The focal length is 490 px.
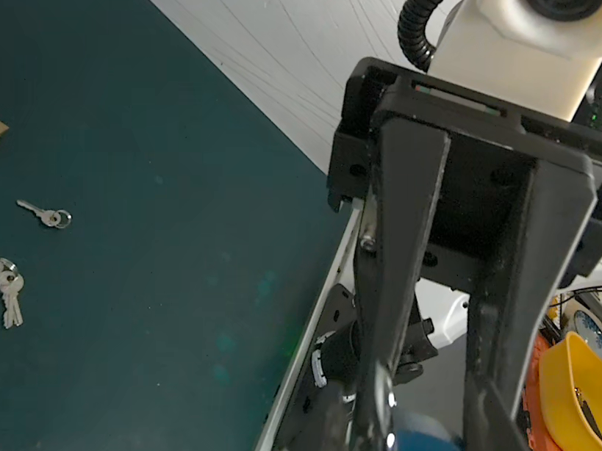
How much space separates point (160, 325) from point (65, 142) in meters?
0.18

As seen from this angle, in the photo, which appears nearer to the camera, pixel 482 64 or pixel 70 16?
pixel 482 64

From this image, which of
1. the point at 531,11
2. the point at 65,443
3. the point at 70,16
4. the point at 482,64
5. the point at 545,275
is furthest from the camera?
the point at 70,16

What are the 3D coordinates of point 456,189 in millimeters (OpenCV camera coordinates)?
(50, -11, 154)

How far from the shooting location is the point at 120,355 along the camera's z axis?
46.5 centimetres

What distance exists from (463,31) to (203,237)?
0.45 m

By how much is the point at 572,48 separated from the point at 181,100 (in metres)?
0.58

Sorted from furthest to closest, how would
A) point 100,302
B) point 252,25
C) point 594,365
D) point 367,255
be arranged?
point 594,365
point 252,25
point 100,302
point 367,255

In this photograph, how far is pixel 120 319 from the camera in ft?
1.56

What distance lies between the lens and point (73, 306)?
0.46 m

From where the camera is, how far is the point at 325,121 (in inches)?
30.10

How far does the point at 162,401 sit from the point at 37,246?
0.15m

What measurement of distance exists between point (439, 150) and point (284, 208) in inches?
20.76

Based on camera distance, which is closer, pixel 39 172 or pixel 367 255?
pixel 367 255

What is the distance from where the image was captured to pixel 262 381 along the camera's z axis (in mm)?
534

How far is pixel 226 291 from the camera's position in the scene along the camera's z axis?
0.55 m

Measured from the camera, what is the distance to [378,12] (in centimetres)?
63.9

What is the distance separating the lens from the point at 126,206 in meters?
0.53

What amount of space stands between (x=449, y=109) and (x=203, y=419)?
1.315ft

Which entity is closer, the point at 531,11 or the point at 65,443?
the point at 531,11

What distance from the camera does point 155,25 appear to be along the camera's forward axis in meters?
0.66

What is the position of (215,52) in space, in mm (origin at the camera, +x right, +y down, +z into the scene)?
(-124, -248, 760)

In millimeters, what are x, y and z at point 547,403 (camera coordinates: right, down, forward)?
(356, 237, 704)
